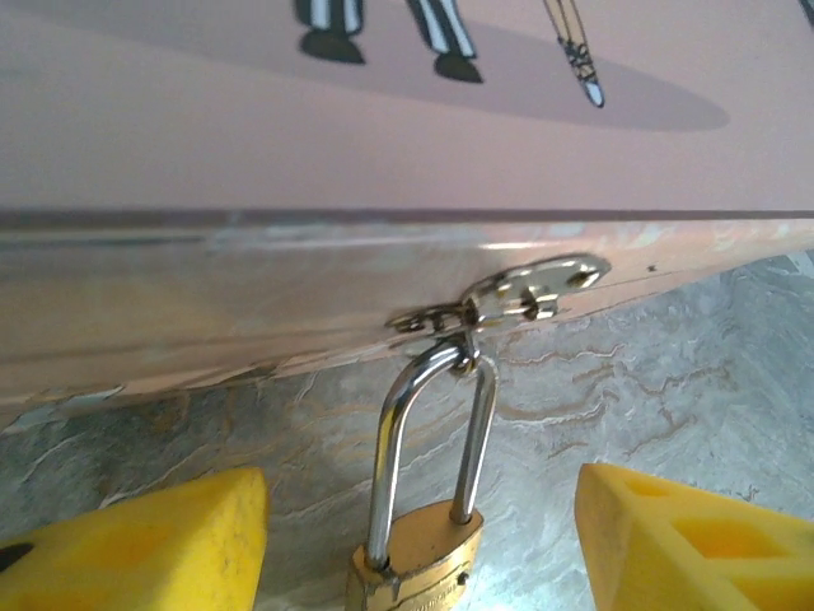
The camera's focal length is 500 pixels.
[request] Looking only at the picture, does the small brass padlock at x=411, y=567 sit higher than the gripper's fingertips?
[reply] no
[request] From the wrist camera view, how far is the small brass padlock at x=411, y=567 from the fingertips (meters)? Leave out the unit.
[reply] 0.016
